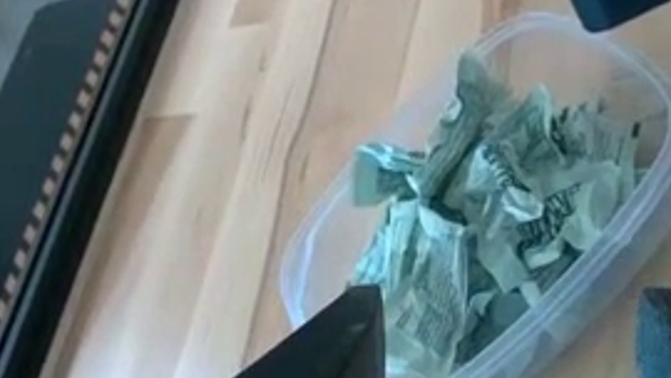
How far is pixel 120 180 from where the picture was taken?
458mm

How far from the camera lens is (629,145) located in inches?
10.02

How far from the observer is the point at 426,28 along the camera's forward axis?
1.217 ft

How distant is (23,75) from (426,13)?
86.65 inches

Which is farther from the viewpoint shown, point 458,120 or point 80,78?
point 80,78

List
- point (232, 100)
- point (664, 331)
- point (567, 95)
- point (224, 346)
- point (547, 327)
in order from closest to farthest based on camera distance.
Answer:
point (664, 331)
point (547, 327)
point (567, 95)
point (224, 346)
point (232, 100)

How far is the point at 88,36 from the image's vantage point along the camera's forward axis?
7.421 feet

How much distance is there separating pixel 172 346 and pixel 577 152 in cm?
21.2

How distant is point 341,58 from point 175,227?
0.118 meters

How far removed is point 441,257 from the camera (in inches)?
10.17

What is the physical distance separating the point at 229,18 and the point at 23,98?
2008mm

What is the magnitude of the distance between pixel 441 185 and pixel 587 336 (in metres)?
0.071

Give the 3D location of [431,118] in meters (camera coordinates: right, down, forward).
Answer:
(0.042, -0.030, 0.345)

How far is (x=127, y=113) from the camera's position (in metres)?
0.472

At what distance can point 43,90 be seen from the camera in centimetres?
226.7

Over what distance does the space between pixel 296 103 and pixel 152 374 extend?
0.143 meters

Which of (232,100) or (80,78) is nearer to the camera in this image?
(232,100)

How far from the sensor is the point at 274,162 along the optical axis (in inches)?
15.43

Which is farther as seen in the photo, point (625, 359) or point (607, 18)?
point (625, 359)

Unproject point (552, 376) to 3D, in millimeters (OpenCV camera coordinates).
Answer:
(73, 63, 265)

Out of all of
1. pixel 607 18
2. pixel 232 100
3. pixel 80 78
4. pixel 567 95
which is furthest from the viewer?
pixel 80 78

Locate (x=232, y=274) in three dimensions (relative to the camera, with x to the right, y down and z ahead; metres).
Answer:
(-0.045, 0.039, 0.376)

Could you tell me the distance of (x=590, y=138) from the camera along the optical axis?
10.36 inches
